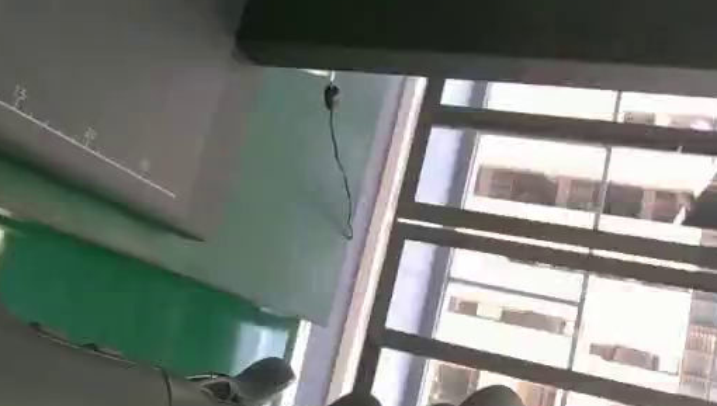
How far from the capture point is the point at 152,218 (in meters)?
0.44

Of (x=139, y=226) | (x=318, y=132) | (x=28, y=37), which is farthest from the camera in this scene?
(x=318, y=132)

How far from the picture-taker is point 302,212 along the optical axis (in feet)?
2.25

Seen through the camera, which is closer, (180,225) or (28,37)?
(28,37)

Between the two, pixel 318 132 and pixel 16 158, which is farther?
pixel 318 132

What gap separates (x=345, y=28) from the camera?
1.448 feet

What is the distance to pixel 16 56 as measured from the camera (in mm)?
308

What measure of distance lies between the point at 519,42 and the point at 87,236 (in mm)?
313

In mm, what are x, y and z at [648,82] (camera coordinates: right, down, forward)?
(179, -74, 378)

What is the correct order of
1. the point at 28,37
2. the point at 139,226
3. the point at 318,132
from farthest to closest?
the point at 318,132, the point at 139,226, the point at 28,37

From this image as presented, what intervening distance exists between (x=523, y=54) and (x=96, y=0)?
25.6 centimetres

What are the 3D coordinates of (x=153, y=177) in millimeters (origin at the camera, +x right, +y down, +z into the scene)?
(-139, -17, 418)

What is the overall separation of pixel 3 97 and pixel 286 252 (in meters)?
0.39

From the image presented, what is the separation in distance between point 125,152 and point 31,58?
8.6cm

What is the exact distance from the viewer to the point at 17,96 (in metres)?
0.31

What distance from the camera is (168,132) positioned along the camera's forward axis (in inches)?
16.77

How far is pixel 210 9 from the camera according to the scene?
1.458 feet

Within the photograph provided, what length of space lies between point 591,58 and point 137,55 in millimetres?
280

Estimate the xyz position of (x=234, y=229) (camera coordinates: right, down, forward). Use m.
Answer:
(-0.114, 0.025, 0.559)

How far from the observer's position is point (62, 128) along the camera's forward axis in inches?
13.39

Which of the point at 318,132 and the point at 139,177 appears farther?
the point at 318,132

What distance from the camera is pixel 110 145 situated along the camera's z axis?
376mm

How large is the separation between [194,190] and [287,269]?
0.23 meters
